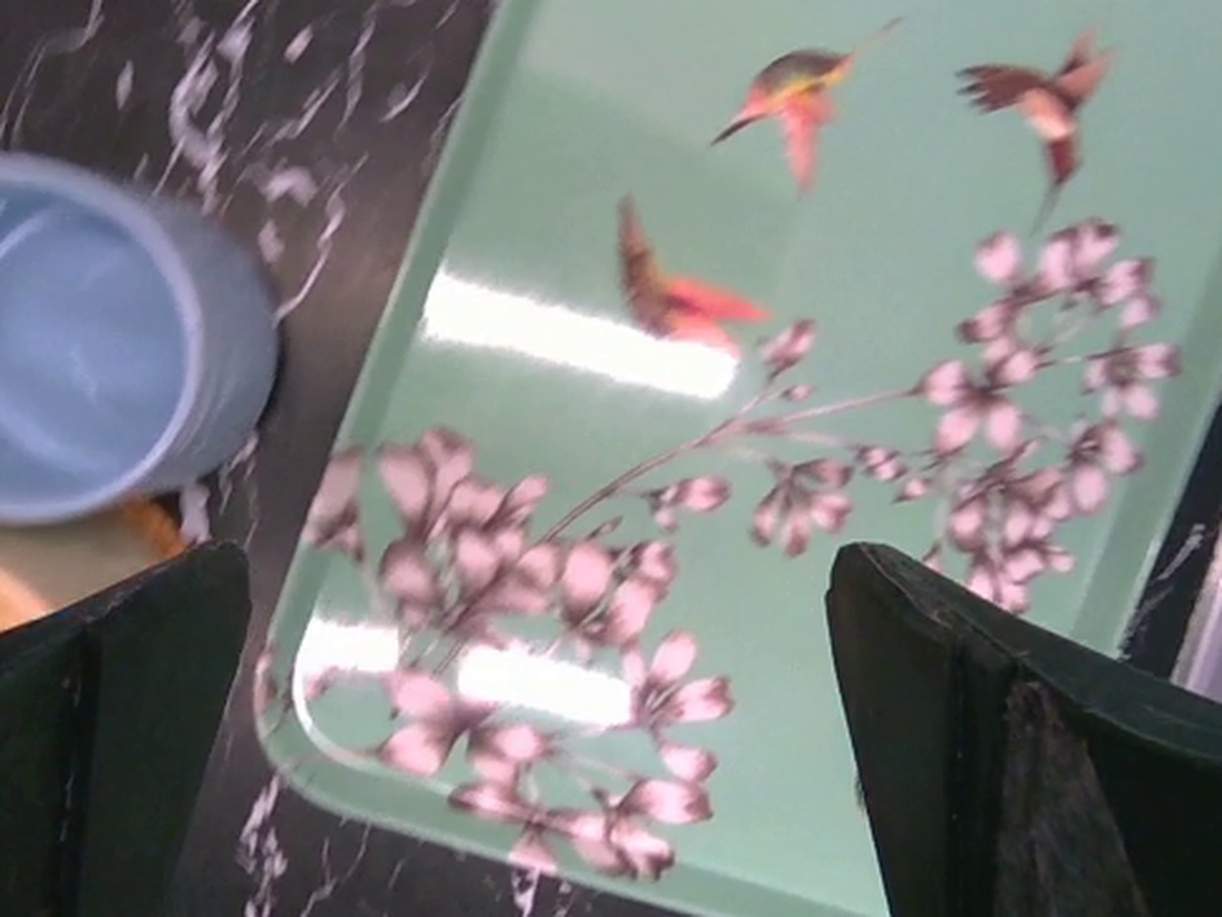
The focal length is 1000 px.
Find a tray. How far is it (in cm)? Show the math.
Location: (923, 311)
Opposite edges: (431, 192), (1185, 472)
Size in pixels = sqrt((1185 - 431)^2 + (472 - 192)^2) = 804 px
True size ≈ 30.9 cm
Depth = focal length * true size / size in pixels = 1000 * 30.9 / 804 = 38.4 cm
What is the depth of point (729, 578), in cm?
37.4
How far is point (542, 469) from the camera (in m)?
0.360
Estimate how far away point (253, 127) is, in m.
0.339
